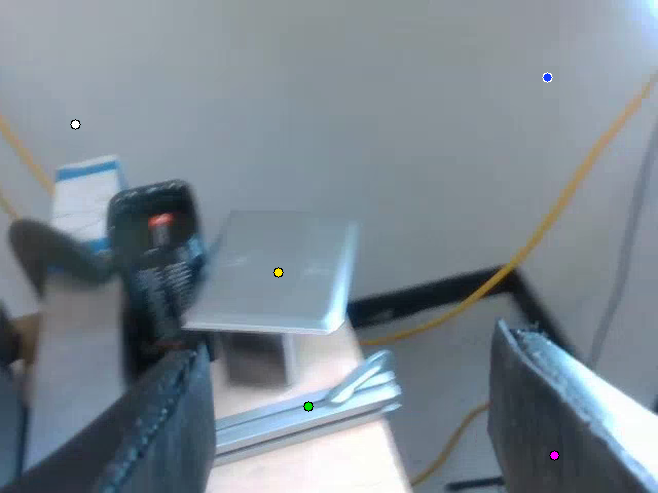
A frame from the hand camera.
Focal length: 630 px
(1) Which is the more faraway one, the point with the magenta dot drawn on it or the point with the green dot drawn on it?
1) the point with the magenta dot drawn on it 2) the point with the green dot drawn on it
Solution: 2
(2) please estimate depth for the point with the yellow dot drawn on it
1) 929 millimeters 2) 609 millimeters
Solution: 2
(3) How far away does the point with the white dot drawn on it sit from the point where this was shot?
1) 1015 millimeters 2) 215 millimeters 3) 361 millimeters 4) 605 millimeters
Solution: 1
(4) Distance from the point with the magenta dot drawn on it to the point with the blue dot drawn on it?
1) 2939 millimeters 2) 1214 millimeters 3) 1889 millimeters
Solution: 2
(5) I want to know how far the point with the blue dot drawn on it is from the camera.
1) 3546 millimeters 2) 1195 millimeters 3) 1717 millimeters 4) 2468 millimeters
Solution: 2
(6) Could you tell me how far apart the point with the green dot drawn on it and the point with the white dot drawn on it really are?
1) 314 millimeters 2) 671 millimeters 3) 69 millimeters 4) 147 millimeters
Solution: 2
